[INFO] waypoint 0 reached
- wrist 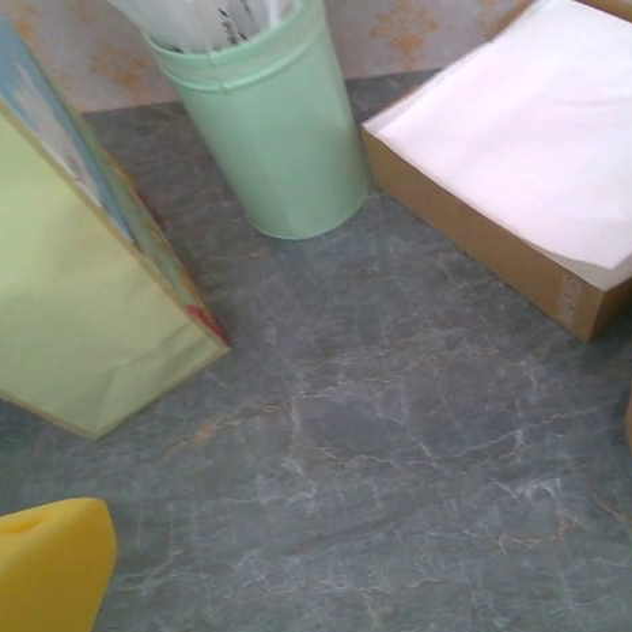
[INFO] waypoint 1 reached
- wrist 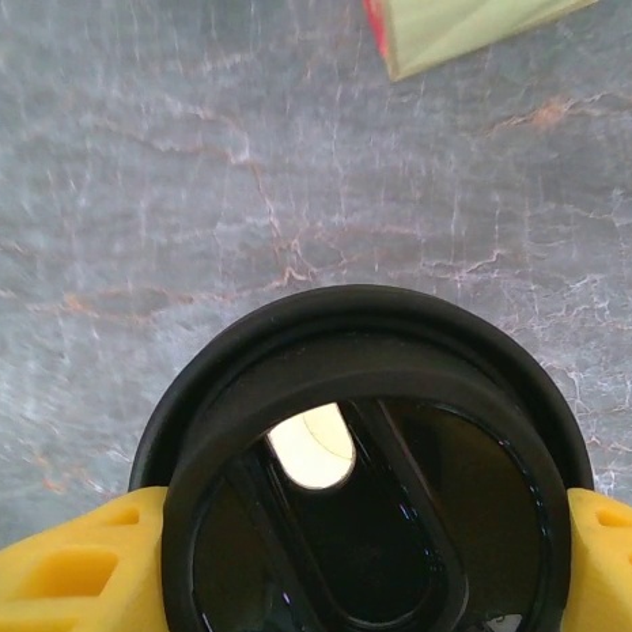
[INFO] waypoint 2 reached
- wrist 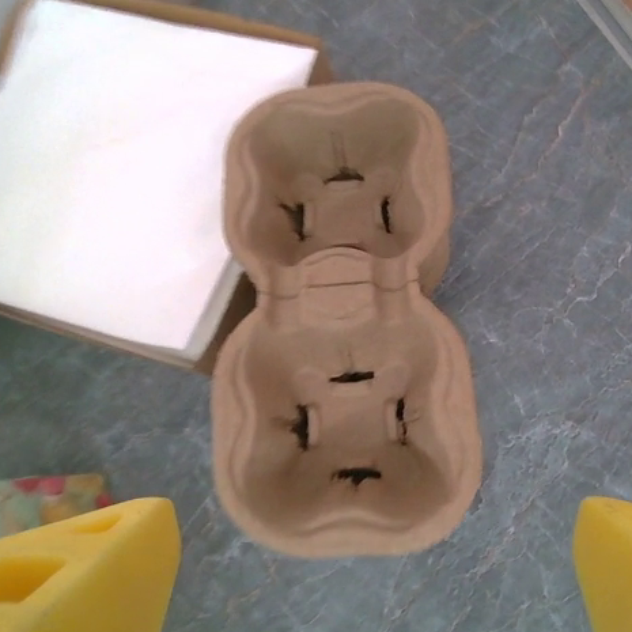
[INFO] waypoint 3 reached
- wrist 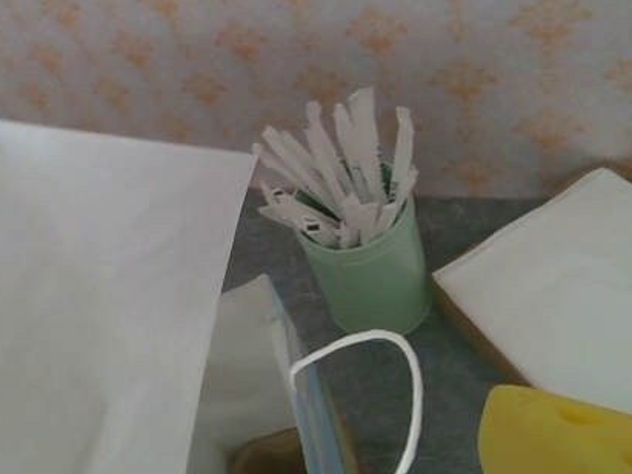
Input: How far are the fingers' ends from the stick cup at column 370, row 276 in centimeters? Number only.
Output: 43.6
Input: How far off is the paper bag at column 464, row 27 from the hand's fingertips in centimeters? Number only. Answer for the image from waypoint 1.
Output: 22.5
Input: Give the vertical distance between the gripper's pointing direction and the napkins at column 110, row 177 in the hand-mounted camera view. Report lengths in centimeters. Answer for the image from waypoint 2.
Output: up by 1.2
